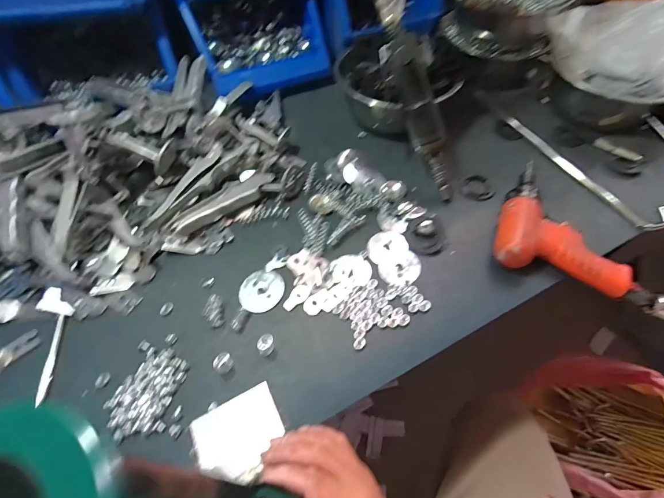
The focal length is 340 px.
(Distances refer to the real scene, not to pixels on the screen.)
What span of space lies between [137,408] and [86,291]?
0.148m

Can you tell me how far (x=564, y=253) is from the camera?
1.242 ft

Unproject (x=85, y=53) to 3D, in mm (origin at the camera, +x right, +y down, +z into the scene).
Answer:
(-365, -291, 506)

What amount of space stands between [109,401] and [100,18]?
0.543 metres

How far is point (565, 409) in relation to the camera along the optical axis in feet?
2.679

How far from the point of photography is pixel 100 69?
1.695ft

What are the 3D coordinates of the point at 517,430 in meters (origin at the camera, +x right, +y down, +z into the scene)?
(0.274, 0.266, 0.515)

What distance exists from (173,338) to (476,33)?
24.54 inches

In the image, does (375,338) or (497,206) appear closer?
(375,338)

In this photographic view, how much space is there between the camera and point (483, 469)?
478 mm

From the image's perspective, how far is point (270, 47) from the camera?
58.1 centimetres

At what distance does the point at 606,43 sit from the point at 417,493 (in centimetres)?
90.1

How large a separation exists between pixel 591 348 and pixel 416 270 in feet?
2.705

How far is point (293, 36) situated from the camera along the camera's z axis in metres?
0.589

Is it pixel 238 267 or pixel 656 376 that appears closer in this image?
pixel 238 267

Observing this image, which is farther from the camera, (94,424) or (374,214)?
(374,214)

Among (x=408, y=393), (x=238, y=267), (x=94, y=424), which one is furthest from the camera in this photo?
(x=408, y=393)

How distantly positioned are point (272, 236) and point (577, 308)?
895 mm

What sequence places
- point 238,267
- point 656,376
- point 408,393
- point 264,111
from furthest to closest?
1. point 408,393
2. point 656,376
3. point 264,111
4. point 238,267

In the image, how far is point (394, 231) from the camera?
429 mm

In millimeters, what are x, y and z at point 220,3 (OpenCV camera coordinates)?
(-194, -429, 588)

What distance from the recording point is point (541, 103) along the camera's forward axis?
0.569 meters

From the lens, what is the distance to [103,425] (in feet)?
1.028
